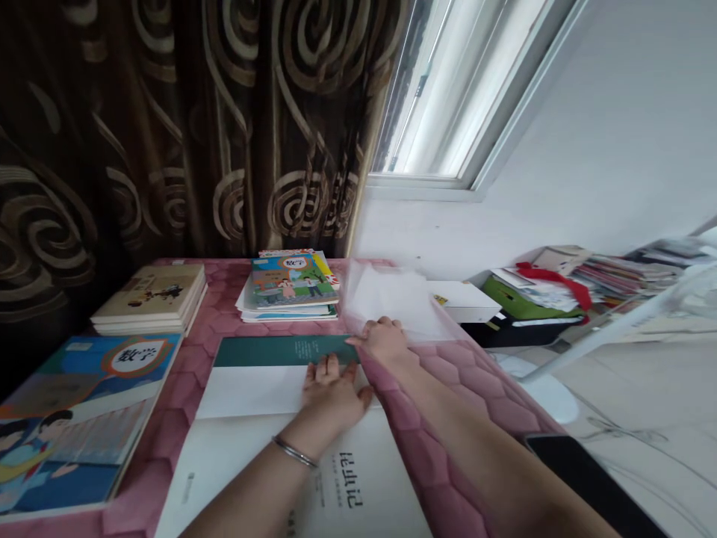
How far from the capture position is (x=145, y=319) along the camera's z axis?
35.0 cm

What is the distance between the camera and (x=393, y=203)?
3.097ft

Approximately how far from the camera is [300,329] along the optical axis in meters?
0.49

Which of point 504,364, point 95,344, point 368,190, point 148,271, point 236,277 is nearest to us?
point 95,344

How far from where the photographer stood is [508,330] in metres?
1.39

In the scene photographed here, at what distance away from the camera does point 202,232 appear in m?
0.66

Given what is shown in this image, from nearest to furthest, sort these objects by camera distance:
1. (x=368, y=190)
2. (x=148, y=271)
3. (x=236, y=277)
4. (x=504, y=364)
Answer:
1. (x=148, y=271)
2. (x=236, y=277)
3. (x=368, y=190)
4. (x=504, y=364)

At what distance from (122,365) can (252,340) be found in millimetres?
214

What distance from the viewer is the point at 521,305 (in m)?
1.34

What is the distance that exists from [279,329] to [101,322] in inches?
12.72

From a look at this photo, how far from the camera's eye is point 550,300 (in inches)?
51.80

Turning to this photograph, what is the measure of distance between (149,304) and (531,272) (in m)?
1.60

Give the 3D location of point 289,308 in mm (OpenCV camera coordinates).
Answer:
(-155, 119, 509)

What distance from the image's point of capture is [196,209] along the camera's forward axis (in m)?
0.62

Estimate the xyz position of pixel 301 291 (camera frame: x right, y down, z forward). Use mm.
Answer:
(-136, 71, 545)

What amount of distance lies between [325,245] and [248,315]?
0.47m

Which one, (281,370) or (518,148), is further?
(518,148)

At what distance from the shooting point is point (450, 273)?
1.35 meters

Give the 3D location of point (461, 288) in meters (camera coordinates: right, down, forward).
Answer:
(0.456, 0.118, 1.222)

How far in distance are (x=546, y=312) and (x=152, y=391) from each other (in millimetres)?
1556

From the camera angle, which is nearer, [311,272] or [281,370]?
[281,370]

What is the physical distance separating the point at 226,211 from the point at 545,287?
1470 mm

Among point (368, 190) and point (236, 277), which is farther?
point (368, 190)
